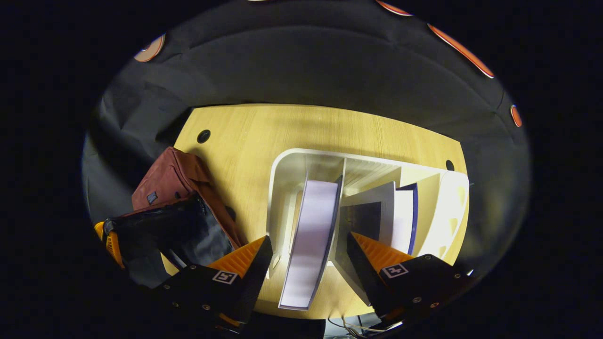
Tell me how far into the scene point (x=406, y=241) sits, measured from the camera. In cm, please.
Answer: 9.8 centimeters
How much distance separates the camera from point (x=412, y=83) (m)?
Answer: 0.181 meters
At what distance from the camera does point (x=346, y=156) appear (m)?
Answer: 0.182 meters
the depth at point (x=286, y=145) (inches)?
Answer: 15.4 inches
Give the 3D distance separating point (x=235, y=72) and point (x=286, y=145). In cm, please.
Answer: 24.8 centimeters
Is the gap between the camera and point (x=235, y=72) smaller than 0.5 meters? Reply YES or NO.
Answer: YES
